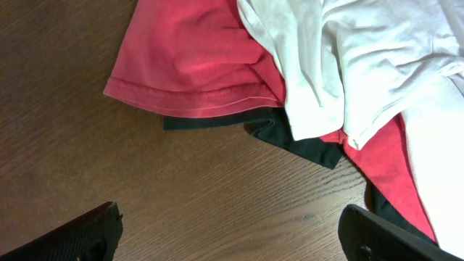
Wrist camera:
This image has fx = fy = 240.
EE-frame delta to the red cloth seen at (x=196, y=71) (inches):
left 1, up 1, forward 5
the black garment seen at (x=266, y=120) forward separation from the gripper tips along the gripper's axis (inches):
4
the black garment seen at (x=266, y=120) lateral offset from jaws (inches):
right 1
